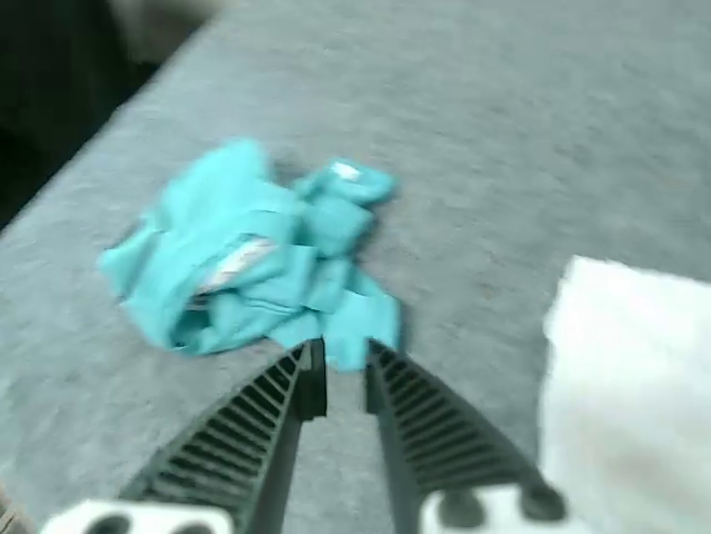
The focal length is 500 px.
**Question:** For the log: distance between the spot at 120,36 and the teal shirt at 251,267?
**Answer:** The distance is about 43.1 cm.

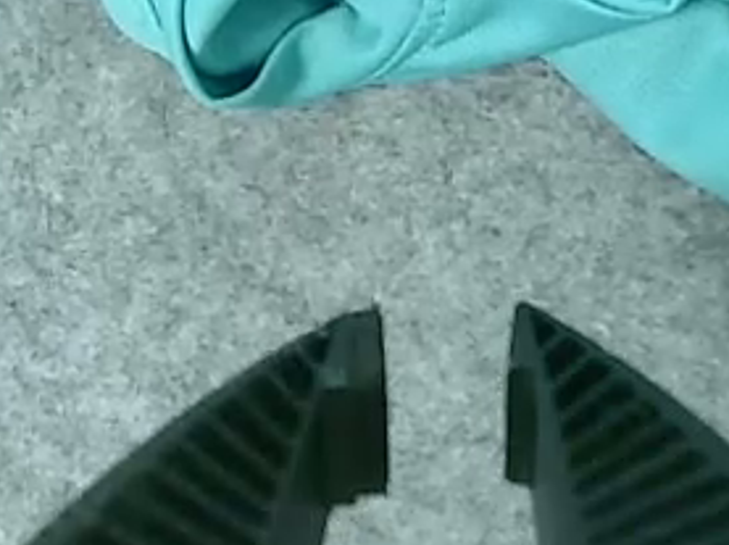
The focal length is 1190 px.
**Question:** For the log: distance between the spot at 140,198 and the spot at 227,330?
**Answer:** The distance is about 3.2 cm.

